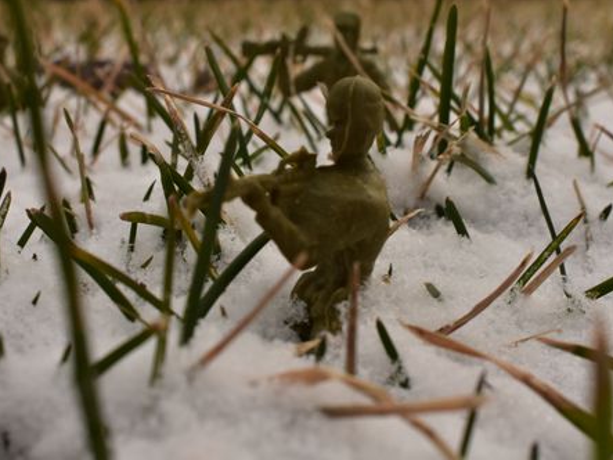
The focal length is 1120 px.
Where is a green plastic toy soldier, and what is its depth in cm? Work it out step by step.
Pixel: (325, 204)
Endpoints: (300, 337), (353, 76)
Apparent span = sqrt((353 - 300)^2 + (337 - 76)^2) = 266 px
Physical span ≈ 3.6 cm
Distance = focal length * physical span / apparent span = 1120 * 3.6 / 266 = 15.2 cm
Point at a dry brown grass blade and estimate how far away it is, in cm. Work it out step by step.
Pixel: (404, 408)
Endpoints: (323, 412), (483, 402)
Apparent span = sqrt((483 - 323)^2 + (412 - 402)^2) = 160 px
Physical span ≈ 1.9 cm
Distance = focal length * physical span / apparent span = 1120 * 1.9 / 160 = 13.3 cm
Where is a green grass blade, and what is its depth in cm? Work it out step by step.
Pixel: (206, 244)
Endpoints: (184, 344), (231, 139)
Apparent span = sqrt((231 - 184)^2 + (344 - 139)^2) = 210 px
Physical span ≈ 2.7 cm
Distance = focal length * physical span / apparent span = 1120 * 2.7 / 210 = 14.4 cm
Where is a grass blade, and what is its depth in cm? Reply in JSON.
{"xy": [525, 378], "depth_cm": 14.6}
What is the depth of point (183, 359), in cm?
14.3
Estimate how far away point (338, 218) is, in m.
0.151
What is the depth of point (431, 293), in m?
0.174
